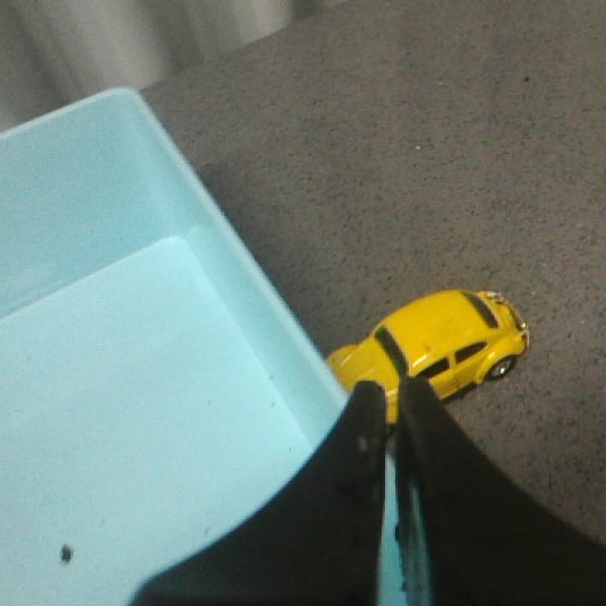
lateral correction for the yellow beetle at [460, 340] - right
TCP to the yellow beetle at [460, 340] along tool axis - 6.4 in
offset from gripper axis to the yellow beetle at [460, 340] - 1.4 in right, 2.2 in down
